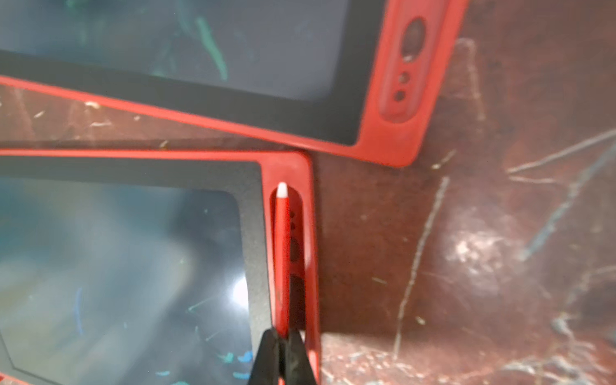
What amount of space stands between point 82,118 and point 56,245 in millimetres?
62

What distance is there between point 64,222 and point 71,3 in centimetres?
8.3

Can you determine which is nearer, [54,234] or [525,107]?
[525,107]

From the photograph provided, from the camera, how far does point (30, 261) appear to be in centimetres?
12.7

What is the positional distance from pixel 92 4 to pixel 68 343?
158 millimetres

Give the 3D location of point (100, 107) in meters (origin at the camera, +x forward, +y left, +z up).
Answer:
(0.095, 0.077, 0.029)

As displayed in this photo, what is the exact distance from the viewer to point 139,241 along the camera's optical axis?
0.345ft

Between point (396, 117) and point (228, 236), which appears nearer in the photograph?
point (396, 117)

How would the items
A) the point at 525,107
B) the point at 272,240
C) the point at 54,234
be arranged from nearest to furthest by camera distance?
the point at 525,107 → the point at 272,240 → the point at 54,234

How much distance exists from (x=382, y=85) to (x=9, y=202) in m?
0.169

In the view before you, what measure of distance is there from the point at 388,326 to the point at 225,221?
0.208 feet

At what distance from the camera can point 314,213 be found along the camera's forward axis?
89 millimetres

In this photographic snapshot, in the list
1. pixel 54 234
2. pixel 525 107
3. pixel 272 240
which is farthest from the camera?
pixel 54 234

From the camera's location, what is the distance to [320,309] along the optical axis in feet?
0.328

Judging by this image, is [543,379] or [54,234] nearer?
[543,379]

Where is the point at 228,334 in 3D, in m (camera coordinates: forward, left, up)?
(0.109, 0.032, -0.053)

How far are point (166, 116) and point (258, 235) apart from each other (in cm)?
4.7

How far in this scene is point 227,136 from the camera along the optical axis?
87 millimetres

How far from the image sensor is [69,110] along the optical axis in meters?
0.098

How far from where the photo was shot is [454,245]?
0.083m

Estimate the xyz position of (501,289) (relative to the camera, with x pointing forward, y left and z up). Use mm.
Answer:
(84, -53, -25)

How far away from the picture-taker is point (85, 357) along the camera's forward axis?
0.457 ft

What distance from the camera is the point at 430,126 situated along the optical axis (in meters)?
0.075
